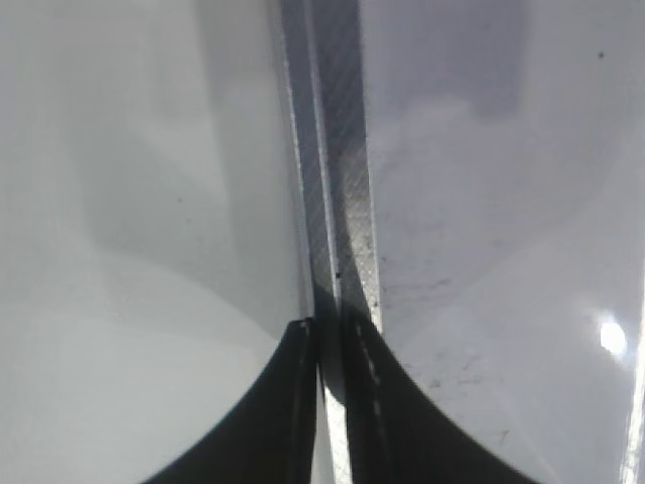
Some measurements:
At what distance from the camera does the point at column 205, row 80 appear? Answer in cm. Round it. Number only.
10
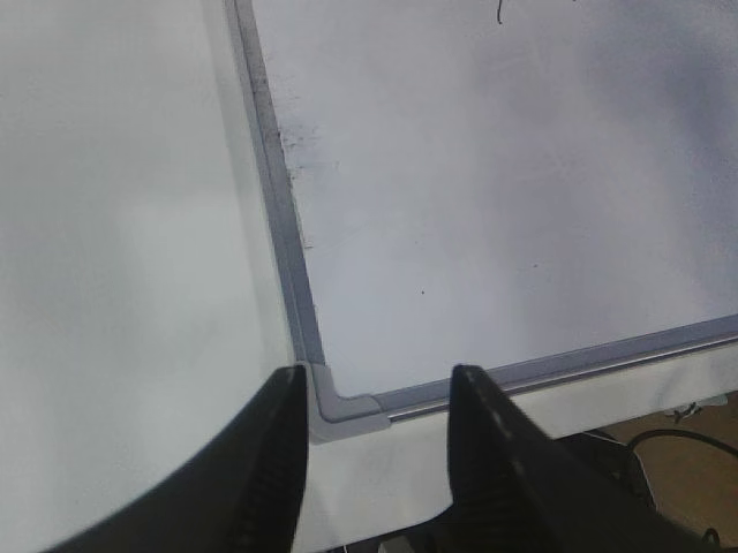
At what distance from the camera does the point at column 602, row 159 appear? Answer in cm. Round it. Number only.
38
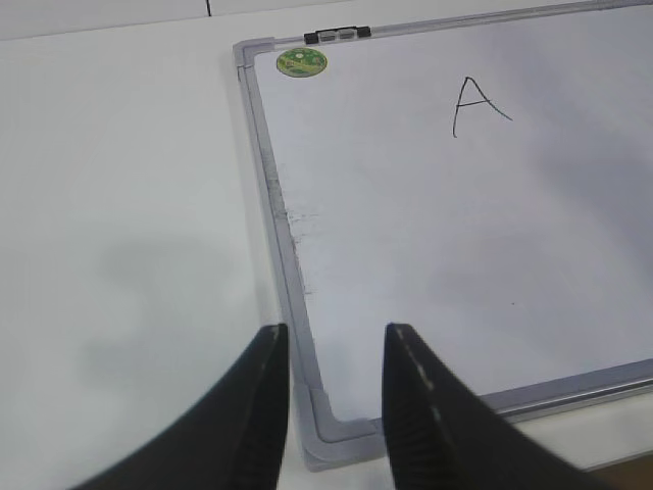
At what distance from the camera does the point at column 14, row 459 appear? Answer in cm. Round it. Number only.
29
